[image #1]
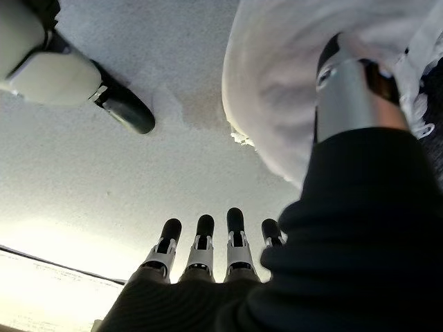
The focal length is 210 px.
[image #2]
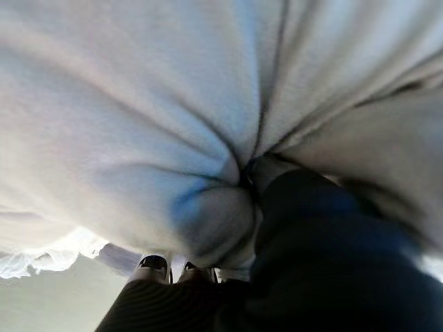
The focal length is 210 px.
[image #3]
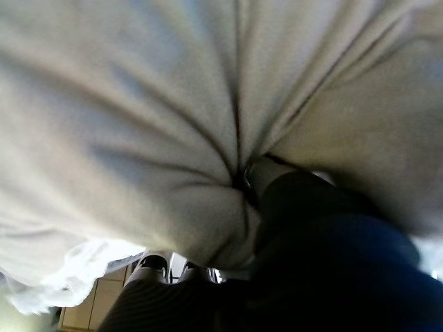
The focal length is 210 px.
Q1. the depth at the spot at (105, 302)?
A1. 1.172 metres from the camera.

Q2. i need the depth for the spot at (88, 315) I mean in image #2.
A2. About 0.515 metres.

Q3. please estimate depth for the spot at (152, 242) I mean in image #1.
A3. Roughly 0.557 metres from the viewpoint.

